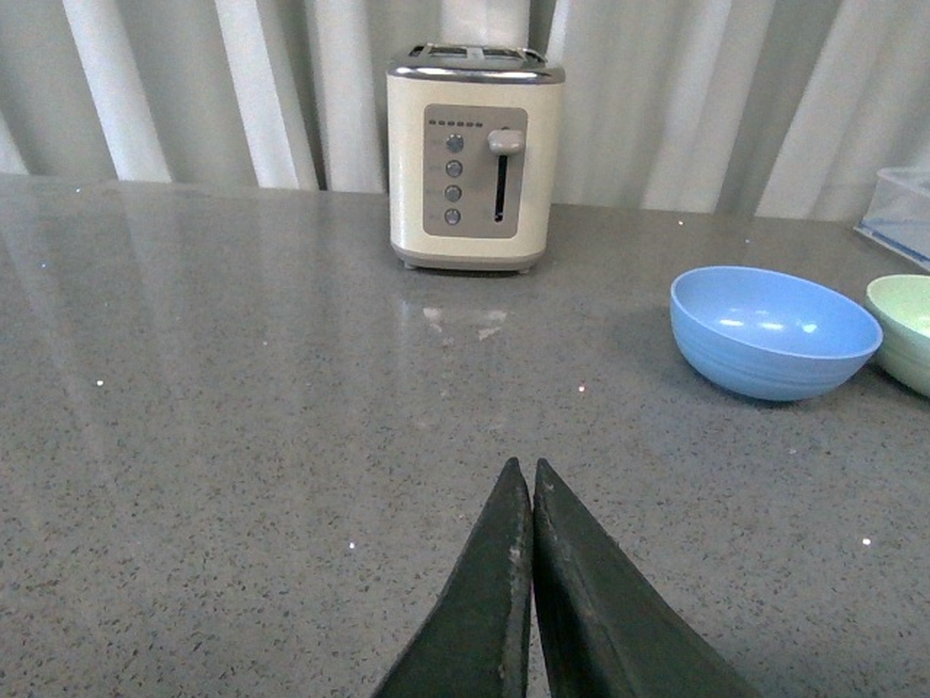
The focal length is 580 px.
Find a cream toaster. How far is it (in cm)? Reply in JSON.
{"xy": [472, 109], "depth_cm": 46.6}
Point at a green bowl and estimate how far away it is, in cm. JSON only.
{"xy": [895, 298], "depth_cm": 45.4}
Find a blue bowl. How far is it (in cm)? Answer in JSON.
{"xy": [770, 335], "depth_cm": 44.2}
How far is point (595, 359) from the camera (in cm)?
43.6
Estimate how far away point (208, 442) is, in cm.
33.9
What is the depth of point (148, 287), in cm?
51.0
